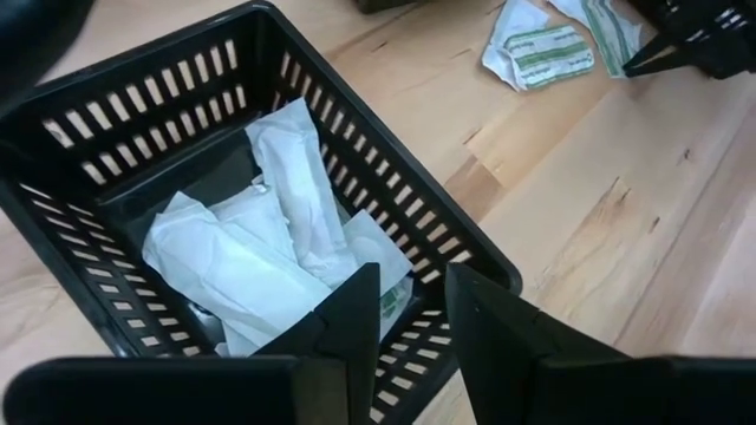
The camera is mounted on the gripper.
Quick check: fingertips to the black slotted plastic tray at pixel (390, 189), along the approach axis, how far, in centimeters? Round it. 6 cm
